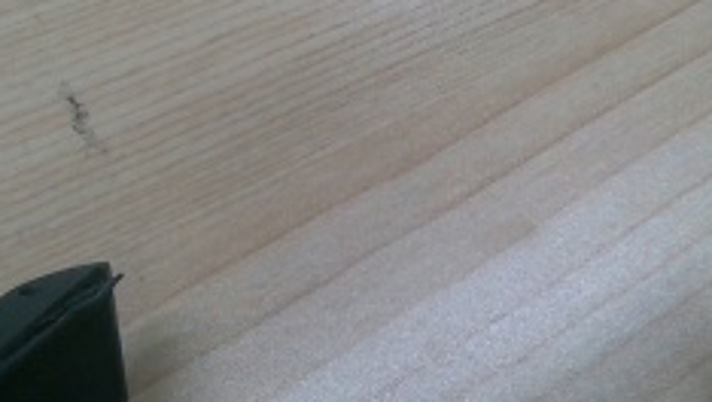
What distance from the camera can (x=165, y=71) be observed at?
128 millimetres

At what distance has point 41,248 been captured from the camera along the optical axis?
110mm

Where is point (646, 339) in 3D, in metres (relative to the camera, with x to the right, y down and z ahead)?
(0.045, 0.021, 0.099)

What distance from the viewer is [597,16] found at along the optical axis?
13.2 cm

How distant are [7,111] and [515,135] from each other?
93 millimetres

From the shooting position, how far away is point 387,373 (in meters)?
0.097

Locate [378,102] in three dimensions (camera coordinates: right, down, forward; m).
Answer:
(0.004, -0.018, 0.123)

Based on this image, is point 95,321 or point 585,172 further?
point 585,172

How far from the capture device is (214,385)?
3.83 inches

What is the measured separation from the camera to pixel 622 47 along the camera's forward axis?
128 millimetres

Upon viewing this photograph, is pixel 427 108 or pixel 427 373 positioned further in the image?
pixel 427 108

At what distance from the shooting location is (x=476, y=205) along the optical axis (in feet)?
0.366

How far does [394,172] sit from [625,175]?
0.131ft

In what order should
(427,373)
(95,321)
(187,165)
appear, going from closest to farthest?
(95,321) → (427,373) → (187,165)

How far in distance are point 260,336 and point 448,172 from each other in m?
0.043

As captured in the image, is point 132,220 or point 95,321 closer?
point 95,321

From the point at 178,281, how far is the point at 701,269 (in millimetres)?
84

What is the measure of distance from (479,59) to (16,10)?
0.093 m

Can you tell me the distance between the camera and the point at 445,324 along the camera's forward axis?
0.101 m

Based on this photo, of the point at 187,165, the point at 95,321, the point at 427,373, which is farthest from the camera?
the point at 187,165

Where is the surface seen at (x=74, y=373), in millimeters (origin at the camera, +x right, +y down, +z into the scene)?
(-31, 19, 72)

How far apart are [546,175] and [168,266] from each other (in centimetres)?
6.5

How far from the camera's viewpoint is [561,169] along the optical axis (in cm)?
11.4
